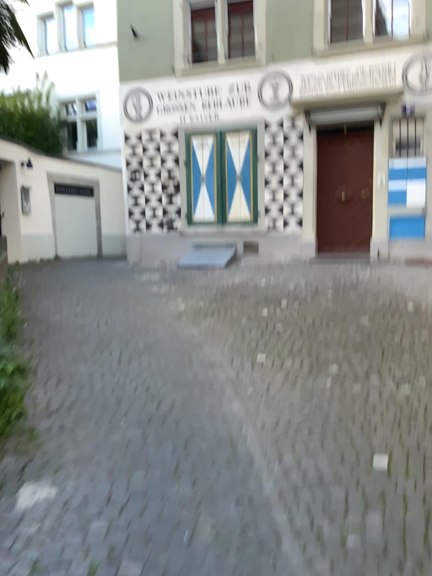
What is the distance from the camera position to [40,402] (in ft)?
9.73

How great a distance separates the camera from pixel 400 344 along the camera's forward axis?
4020 millimetres

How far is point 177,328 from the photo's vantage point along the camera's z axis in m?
4.85

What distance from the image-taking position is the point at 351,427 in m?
2.69

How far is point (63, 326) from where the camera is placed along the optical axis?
4777 millimetres

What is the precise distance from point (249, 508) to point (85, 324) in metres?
3.26

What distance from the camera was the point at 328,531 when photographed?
1.91m

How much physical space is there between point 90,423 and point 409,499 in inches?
67.1

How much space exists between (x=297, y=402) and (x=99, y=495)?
1.42 meters

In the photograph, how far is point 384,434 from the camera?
2.60 metres

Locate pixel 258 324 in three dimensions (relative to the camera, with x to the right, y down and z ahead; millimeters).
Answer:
(447, 433, 4906)

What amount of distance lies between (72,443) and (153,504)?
0.68 metres

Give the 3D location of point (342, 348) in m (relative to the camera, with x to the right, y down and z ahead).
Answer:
(1.06, 0.56, 3.99)

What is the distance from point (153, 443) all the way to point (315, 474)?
0.86 meters

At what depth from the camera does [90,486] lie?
2.15m

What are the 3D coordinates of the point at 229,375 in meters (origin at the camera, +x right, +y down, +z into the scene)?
(0.11, 0.70, 3.57)

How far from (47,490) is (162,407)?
995mm

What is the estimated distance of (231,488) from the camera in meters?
2.19
